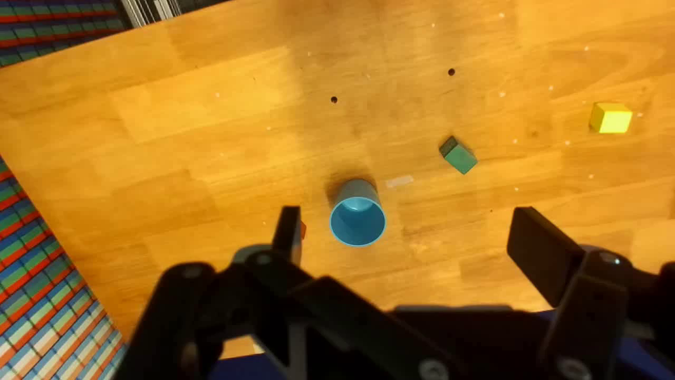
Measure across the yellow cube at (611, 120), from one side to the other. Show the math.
Physical size: about 4.1 cm
Opposite edges: (611, 103), (611, 133)
Size in the image = 133 - 103 = 30 px
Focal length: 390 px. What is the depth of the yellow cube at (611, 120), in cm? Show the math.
Distance from the camera = focal length * physical size / size in the image = 390 * 4.1 / 30 = 53.3 cm
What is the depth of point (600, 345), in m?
0.07
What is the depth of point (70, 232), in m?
0.68
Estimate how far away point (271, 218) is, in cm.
64.6
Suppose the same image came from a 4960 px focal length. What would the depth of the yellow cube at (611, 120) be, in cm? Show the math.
Distance from the camera = focal length * physical size / size in the image = 4960 * 4.1 / 30 = 677.9 cm
